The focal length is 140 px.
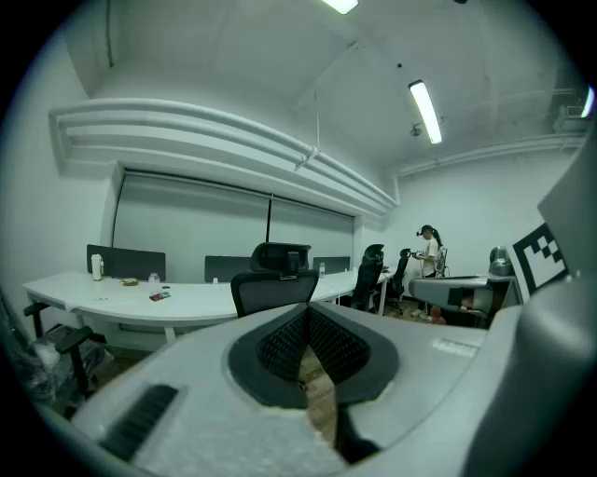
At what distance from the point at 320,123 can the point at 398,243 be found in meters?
2.729

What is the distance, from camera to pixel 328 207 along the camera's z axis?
214.3 cm

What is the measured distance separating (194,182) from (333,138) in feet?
6.791

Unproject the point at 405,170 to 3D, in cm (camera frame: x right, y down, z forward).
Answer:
(209.7, -133.6, 228.5)

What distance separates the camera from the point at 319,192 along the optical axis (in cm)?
194.0

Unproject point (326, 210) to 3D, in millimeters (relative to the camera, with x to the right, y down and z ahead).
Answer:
(404, -435, 2187)

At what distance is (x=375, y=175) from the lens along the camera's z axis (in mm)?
2686

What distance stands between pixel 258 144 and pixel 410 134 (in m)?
2.157

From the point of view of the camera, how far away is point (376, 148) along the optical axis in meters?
2.235

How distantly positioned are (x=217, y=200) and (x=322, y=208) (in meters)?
1.453

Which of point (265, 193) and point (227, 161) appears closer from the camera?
point (227, 161)

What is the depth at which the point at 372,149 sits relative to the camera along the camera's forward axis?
227.7 centimetres

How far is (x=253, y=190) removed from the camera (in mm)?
1551

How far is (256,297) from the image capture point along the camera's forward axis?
64.6cm

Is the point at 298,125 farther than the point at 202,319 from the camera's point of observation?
Yes

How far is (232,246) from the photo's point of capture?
1.427 meters

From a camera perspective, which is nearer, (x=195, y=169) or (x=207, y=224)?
(x=195, y=169)

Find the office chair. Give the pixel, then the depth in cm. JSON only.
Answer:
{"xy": [275, 279], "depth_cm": 64.8}
